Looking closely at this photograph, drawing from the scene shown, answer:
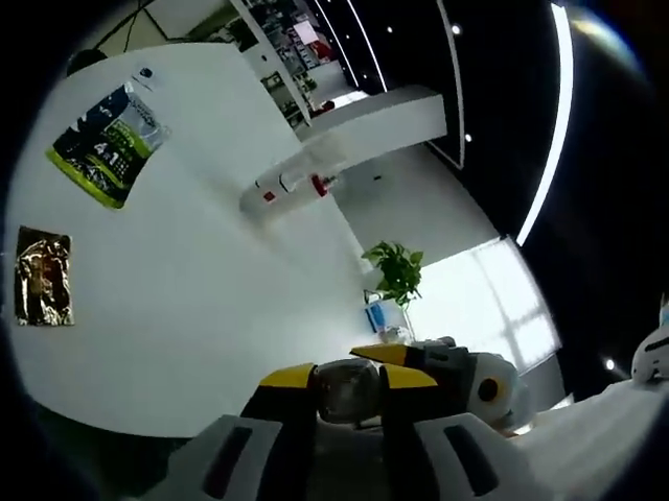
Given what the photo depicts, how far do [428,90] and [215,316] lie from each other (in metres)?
3.325

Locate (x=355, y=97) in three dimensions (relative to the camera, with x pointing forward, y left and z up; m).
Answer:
(4.580, -0.287, 4.388)

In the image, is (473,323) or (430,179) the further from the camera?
(430,179)

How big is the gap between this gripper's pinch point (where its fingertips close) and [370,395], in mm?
43

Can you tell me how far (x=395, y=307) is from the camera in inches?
39.84

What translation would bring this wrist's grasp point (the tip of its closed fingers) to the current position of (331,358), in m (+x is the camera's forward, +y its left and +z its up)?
(0.318, 0.025, -0.150)

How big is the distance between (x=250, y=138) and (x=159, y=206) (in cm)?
37.0

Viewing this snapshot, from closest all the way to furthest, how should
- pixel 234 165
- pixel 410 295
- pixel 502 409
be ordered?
pixel 502 409, pixel 234 165, pixel 410 295

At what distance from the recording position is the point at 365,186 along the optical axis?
3358 mm

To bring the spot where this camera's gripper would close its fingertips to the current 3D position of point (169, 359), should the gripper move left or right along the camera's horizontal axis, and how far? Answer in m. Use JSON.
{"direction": "left", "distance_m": 0.141}

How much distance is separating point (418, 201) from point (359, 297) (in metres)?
2.473

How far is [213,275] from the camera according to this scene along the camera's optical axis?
0.220m

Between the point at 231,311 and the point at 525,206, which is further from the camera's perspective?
the point at 525,206

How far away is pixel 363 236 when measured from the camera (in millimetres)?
3012

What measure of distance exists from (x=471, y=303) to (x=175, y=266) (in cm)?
268.8

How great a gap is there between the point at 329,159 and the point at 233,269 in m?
0.223

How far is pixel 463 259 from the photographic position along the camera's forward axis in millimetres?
2496

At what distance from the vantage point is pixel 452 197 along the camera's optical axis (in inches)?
112.38

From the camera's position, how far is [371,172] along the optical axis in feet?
11.260

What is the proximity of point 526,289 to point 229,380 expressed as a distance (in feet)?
9.833

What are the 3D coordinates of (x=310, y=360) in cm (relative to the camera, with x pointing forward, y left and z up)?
(35.7, 5.9, -16.7)

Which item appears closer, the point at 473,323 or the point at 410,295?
the point at 410,295

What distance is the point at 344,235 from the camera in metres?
1.238

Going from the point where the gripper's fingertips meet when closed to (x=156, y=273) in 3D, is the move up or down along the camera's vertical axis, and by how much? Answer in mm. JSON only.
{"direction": "up", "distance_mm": 42}

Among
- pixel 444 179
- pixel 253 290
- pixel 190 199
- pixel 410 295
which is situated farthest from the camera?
pixel 444 179

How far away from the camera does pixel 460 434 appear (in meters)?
0.044

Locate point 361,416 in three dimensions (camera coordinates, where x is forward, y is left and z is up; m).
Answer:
(0.080, -0.007, -0.067)
